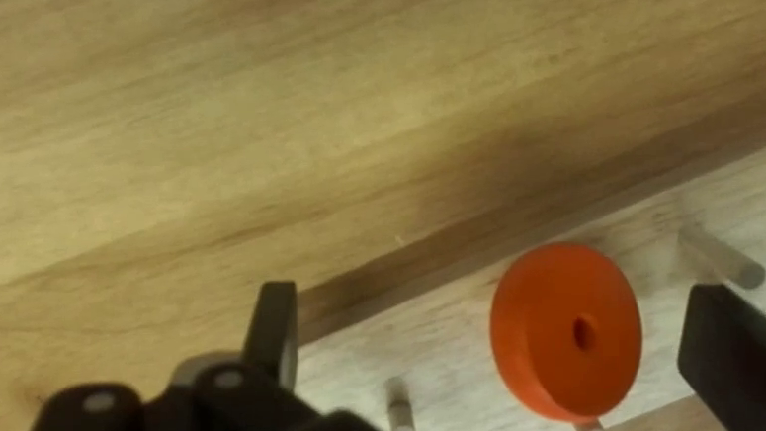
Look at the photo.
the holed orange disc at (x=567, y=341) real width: 3.0cm
